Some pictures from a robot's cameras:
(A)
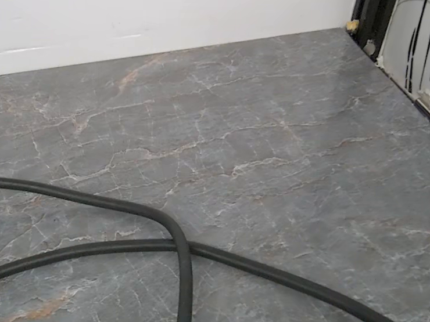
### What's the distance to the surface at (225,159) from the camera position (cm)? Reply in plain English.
About 29.7cm from the camera.

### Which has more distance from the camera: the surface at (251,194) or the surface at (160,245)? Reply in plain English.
I'd go with the surface at (251,194).

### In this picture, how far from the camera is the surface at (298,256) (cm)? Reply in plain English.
I'd say 23.2cm.

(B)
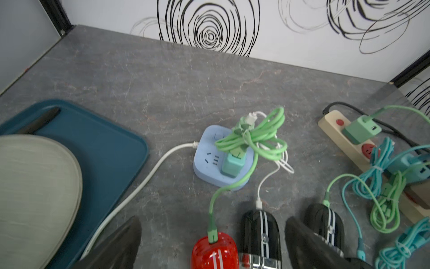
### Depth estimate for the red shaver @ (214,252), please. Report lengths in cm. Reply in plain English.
About 16.0cm from the camera.

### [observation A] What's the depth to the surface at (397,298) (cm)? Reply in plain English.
Roughly 21.2cm.

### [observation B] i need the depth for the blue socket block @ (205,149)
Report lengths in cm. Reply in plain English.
25.6cm from the camera.

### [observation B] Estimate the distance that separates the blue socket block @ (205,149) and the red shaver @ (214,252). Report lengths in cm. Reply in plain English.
I get 13.6cm.

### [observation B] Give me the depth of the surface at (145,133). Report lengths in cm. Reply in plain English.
The surface at (145,133) sits about 28.5cm away.

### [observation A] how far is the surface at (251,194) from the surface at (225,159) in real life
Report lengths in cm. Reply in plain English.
roughly 3.8cm

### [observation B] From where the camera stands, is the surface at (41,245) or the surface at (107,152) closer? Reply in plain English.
Closer: the surface at (41,245)

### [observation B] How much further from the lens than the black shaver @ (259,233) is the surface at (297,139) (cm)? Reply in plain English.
The surface at (297,139) is farther by 14.2cm.

